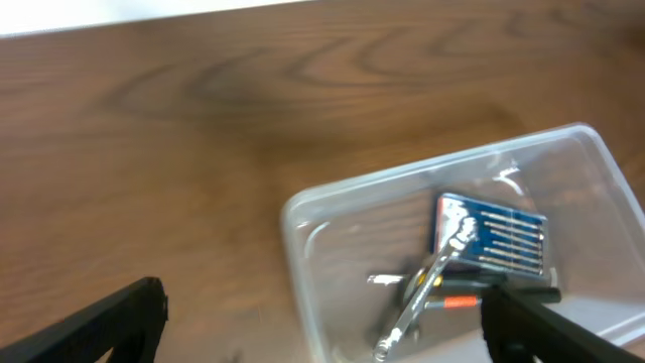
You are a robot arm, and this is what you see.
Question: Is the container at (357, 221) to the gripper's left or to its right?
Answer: right

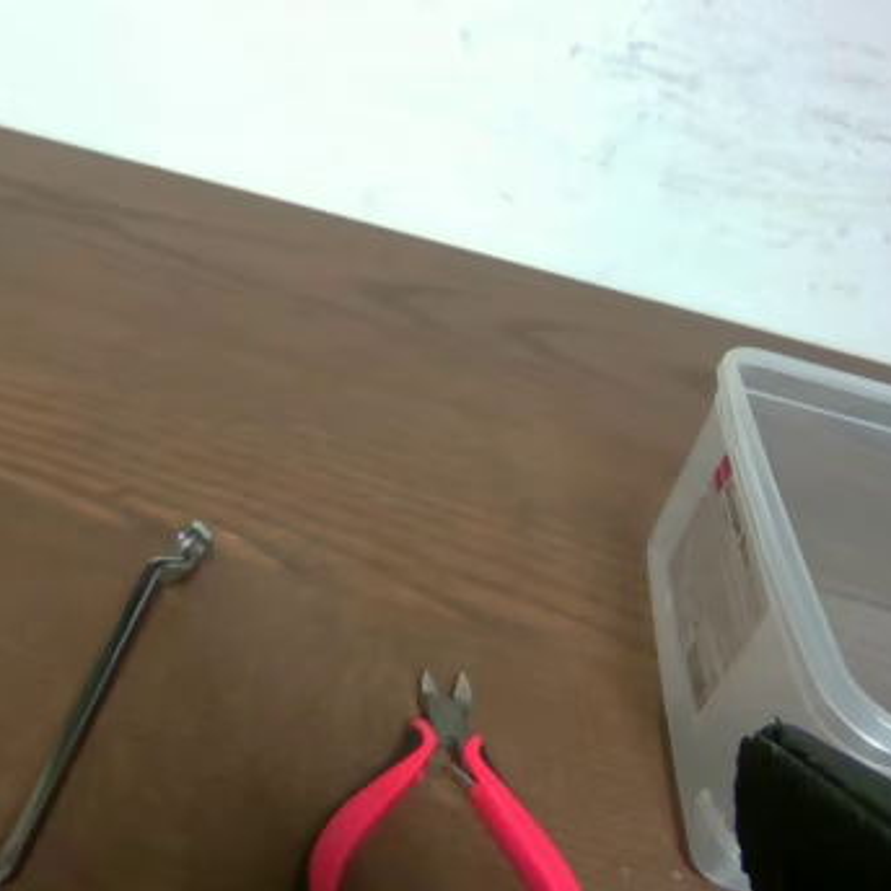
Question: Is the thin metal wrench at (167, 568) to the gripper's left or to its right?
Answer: left

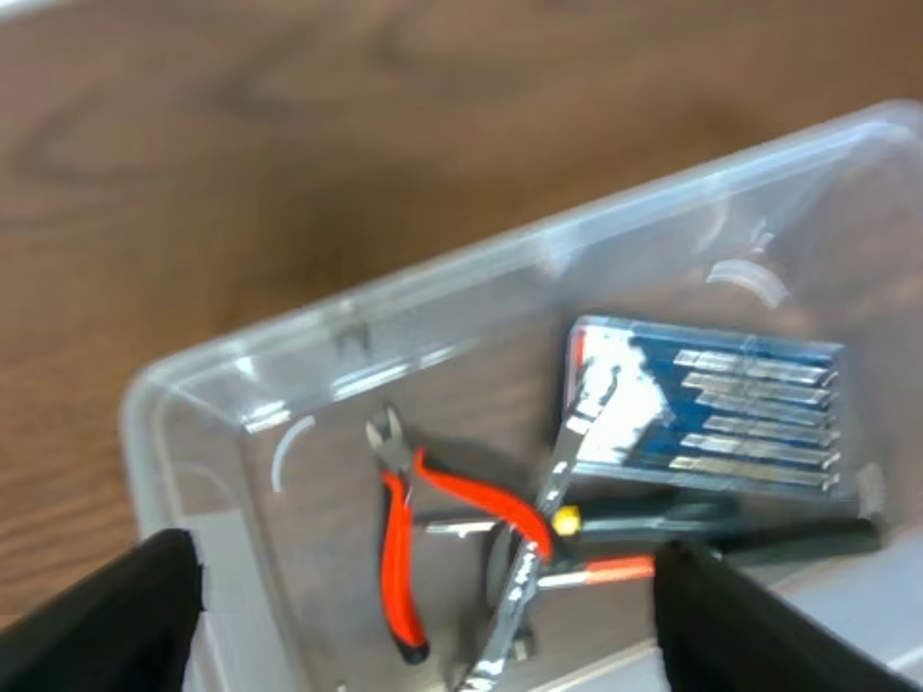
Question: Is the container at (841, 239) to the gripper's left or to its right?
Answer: right

